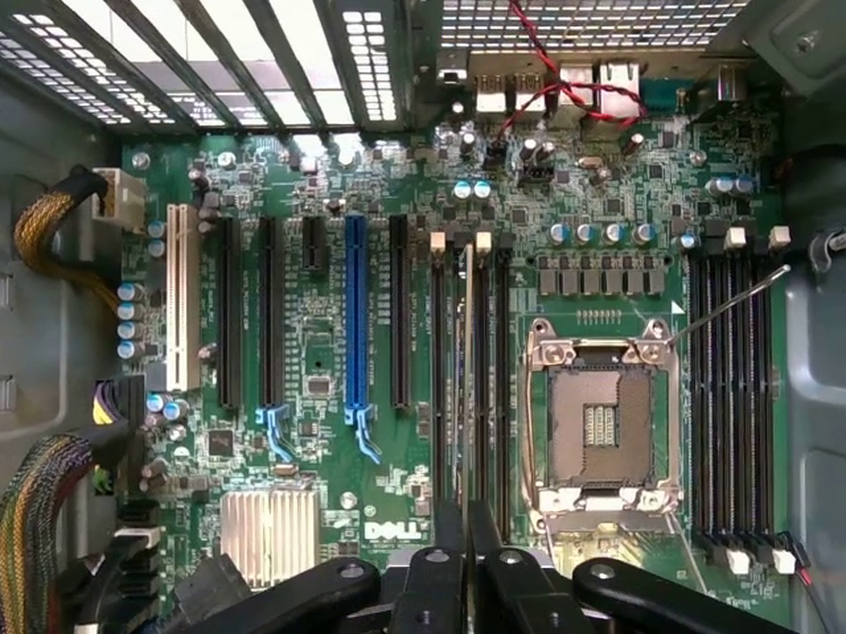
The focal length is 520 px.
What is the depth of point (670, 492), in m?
0.249
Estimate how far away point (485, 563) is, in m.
0.103
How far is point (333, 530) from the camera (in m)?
0.251
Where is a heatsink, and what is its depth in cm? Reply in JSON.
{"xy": [269, 527], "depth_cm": 24.4}
